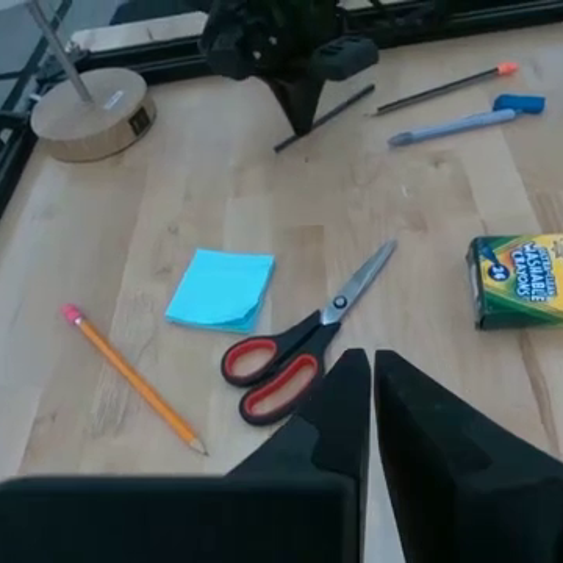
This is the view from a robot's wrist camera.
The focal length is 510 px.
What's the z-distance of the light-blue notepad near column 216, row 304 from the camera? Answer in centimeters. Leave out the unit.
42.4

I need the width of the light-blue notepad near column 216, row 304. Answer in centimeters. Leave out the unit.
7.8

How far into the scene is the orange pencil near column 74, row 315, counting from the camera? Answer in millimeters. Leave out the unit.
437

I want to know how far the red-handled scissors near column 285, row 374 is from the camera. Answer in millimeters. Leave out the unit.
377

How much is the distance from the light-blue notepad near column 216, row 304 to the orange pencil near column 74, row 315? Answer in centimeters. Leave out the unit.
12.8

